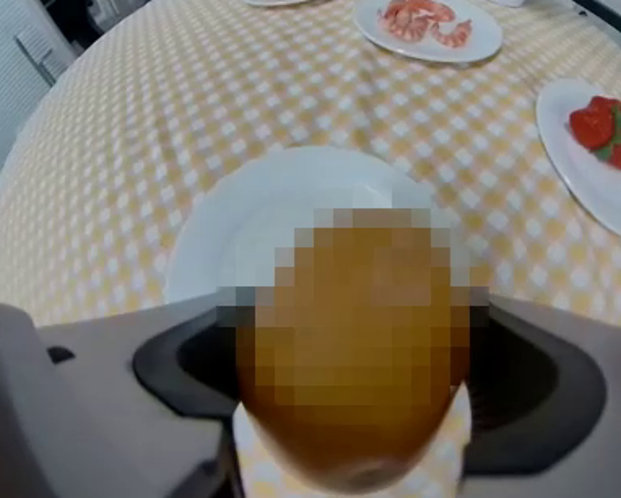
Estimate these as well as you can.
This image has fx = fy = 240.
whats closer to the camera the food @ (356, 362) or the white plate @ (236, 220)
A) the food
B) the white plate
A)
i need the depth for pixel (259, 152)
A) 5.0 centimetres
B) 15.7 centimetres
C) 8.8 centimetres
B)
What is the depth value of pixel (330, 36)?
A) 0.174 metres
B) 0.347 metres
A)
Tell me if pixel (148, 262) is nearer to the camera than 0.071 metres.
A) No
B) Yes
A)
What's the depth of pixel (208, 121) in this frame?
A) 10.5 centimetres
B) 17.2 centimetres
B)
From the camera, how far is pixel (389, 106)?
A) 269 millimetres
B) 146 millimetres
B)
